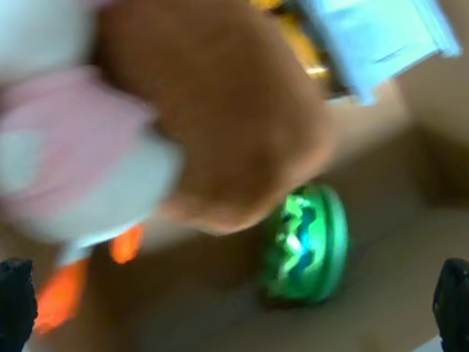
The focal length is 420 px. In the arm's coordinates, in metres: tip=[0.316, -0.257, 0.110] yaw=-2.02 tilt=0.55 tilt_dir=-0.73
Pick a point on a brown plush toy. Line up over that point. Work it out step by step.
Brown plush toy: at (195, 52)
Where the gripper would land: (201, 237)
Error right in the picture ≈ -0.004 m
Error up in the picture ≈ 0.061 m
Picture right, in the arm's axes = (cos(yaw), sin(yaw)) = (cos(-2.02), sin(-2.02)) = (-0.434, -0.901)
Picture up, in the arm's axes = (-sin(yaw), cos(yaw)) = (0.901, -0.434)
Move = error right × picture right + error up × picture up = -0.004 × (-0.434, -0.901) + 0.061 × (0.901, -0.434) = (0.057, -0.023) m
Goal = tip + move = (0.316, -0.257) + (0.057, -0.023) = (0.373, -0.280) m
Distance to move = √(0.057² + (-0.023)²) = 0.061 m
Lined up already (within 0.02 m)? 0.061 ≥ 0.02, so no
